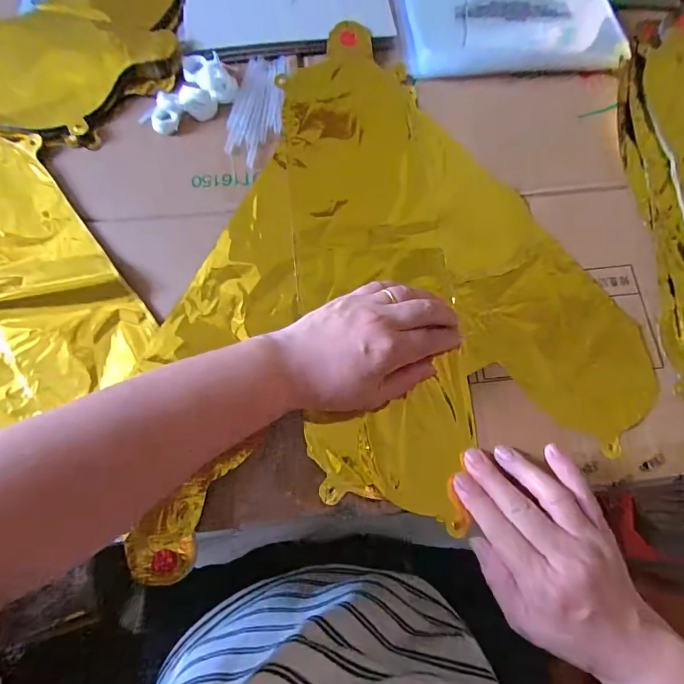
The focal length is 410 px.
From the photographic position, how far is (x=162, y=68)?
393 millimetres

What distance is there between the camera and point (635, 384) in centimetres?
32.3

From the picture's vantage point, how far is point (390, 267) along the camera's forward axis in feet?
1.132

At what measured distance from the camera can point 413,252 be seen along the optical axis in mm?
350

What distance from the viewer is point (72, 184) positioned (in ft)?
1.182

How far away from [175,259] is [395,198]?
195 millimetres

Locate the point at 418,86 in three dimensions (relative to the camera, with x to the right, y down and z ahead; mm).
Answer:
(75, -248, 401)

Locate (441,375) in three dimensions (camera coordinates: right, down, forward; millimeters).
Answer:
(78, 26, 322)

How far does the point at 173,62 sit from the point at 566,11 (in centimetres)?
39.3

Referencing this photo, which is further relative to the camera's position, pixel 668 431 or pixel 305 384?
pixel 668 431

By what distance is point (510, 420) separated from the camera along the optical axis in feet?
1.033

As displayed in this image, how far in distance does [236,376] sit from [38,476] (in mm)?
111

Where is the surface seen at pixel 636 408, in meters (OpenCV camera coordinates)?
(0.227, 0.052, 0.319)

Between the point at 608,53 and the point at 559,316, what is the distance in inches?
10.94

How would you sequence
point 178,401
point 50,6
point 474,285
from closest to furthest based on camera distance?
point 178,401
point 474,285
point 50,6

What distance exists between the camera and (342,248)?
343 mm

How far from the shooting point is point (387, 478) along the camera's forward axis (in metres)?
0.294

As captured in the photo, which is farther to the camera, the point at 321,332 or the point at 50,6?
the point at 50,6

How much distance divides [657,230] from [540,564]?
29.6 cm

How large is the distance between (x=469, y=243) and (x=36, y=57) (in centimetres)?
44.7

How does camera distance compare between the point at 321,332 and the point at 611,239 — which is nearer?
the point at 321,332

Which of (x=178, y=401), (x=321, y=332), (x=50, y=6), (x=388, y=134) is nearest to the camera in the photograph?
(x=178, y=401)

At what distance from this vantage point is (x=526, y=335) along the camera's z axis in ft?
1.083
